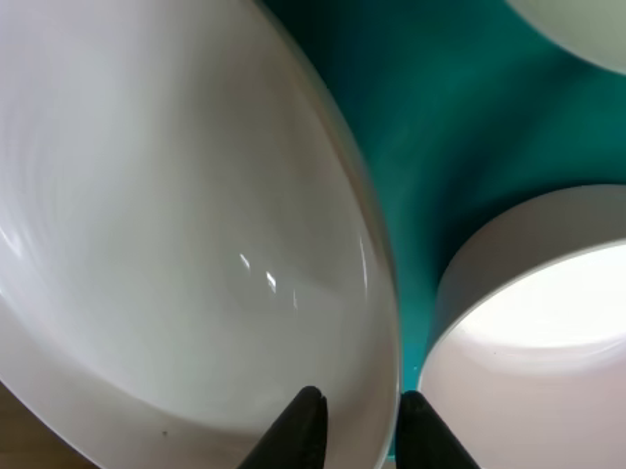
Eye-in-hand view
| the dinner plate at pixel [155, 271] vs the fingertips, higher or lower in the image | higher |
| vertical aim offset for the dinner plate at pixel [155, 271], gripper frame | up 0.9 cm |
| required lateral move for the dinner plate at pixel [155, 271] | left |
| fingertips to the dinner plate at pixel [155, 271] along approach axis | 4.4 cm |
